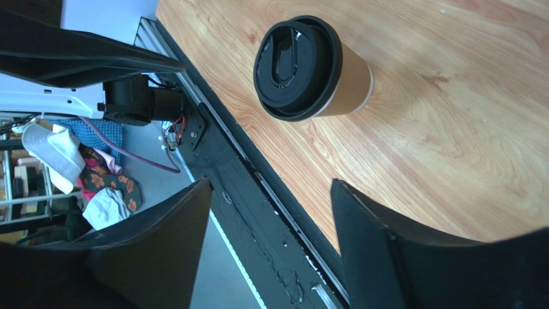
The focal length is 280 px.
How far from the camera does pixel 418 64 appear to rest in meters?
0.257

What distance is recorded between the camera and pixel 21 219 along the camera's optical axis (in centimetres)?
338.1

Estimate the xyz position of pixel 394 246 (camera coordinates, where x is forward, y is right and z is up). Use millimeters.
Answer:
(70, 31, -24)

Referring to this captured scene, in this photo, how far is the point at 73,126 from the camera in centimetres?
74.9

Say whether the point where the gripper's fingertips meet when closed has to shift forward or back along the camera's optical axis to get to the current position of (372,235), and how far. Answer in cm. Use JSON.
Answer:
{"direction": "back", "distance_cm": 6.4}

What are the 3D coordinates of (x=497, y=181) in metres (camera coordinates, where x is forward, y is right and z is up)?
(0.219, 0.181, -0.022)

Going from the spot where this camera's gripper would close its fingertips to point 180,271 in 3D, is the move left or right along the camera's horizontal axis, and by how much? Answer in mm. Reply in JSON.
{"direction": "left", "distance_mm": 32}

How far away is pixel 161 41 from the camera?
61.8cm

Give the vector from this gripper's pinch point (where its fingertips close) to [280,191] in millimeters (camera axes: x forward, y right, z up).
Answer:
(245, 14, -37)

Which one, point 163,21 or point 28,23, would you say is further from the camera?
point 163,21

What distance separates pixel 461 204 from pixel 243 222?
0.289m

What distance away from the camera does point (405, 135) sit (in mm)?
267

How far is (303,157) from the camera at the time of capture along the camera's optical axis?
353 mm

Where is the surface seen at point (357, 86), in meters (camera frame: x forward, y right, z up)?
(0.250, 0.079, 0.060)

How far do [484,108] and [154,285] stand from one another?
0.264 metres

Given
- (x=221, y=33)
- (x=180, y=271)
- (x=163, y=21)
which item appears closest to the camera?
(x=180, y=271)

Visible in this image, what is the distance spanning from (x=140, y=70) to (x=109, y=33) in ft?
2.123

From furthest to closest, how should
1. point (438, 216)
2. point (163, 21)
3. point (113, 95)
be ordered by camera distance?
1. point (163, 21)
2. point (113, 95)
3. point (438, 216)

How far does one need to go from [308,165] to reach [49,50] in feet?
0.901

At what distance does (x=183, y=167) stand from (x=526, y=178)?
505mm

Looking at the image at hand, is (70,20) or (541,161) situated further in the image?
(70,20)

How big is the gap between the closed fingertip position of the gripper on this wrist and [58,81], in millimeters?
139

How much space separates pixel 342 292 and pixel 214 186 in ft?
0.859

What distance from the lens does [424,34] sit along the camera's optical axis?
0.829ft

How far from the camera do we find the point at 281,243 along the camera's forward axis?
0.379 m

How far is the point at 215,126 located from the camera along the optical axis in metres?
0.480

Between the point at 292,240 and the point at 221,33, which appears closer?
the point at 292,240
